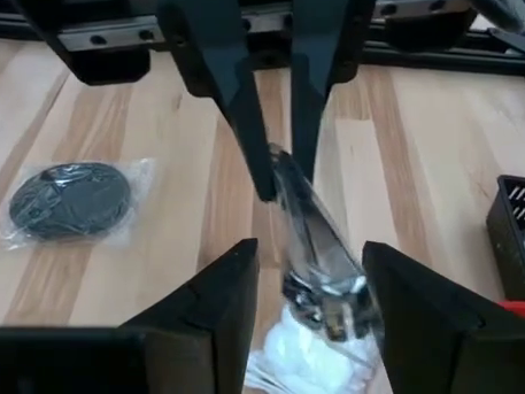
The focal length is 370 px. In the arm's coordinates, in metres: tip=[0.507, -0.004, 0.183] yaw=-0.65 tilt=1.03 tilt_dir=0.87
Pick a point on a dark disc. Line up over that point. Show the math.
Dark disc: at (71, 202)
Going straight down, the gripper lands at: (272, 377)
Gap right in the picture: about -0.171 m
Gap up in the picture: about 0.129 m
Picture right, in the arm's axes = (cos(yaw), sin(yaw)) = (cos(-0.65), sin(-0.65)) = (0.796, -0.605)
Picture up, in the arm's axes = (-sin(yaw), cos(yaw)) = (0.605, 0.796)
Move = gap right * picture right + gap up * picture up = -0.171 * (0.796, -0.605) + 0.129 * (0.605, 0.796) = (-0.058, 0.206) m
Goal = tip + move = (0.507, -0.004) + (-0.058, 0.206) = (0.449, 0.202) m
Length of the move = sqrt((-0.058)^2 + 0.206^2) = 0.214 m
Lined up to begin with (within 0.02 m)? 0.214 >= 0.02, so no
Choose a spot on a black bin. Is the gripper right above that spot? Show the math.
Black bin: at (523, 193)
Going straight down, the gripper lands at: (272, 377)
Gap right in the picture: about 0.217 m
Gap up in the picture: about 0.145 m
Picture right, in the arm's axes = (cos(yaw), sin(yaw)) = (cos(-0.65), sin(-0.65)) = (0.796, -0.605)
Picture up, in the arm's axes = (-sin(yaw), cos(yaw)) = (0.605, 0.796)
Move = gap right * picture right + gap up * picture up = 0.217 * (0.796, -0.605) + 0.145 * (0.605, 0.796) = (0.260, -0.016) m
Goal = tip + move = (0.507, -0.004) + (0.260, -0.016) = (0.767, -0.020) m
Length of the move = sqrt(0.260^2 + (-0.016)^2) = 0.260 m
Lined up (within 0.02 m)? 0.260 >= 0.02, so no
